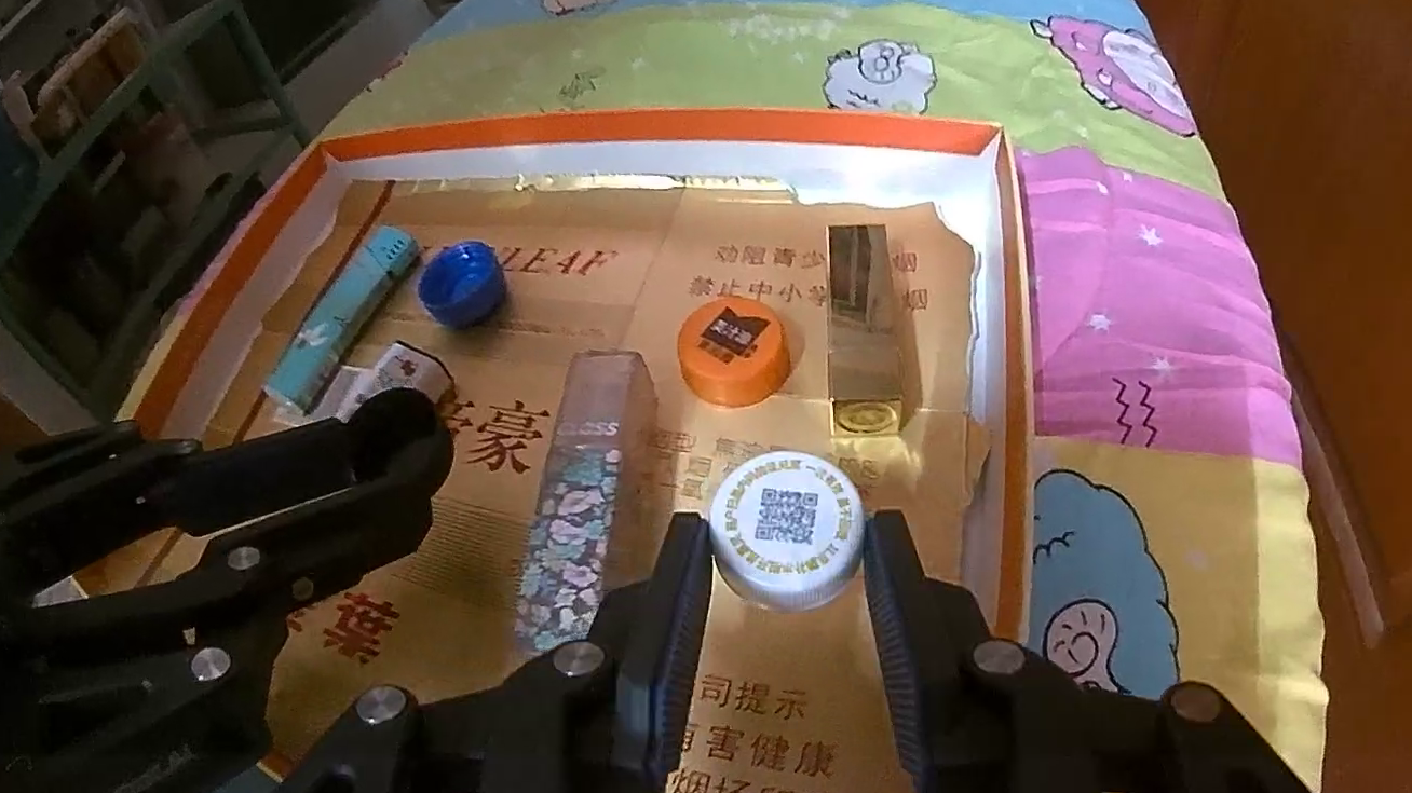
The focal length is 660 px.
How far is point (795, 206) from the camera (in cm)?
22.3
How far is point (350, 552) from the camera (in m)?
0.10
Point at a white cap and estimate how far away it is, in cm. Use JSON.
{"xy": [788, 515], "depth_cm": 11.9}
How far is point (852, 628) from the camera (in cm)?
14.0
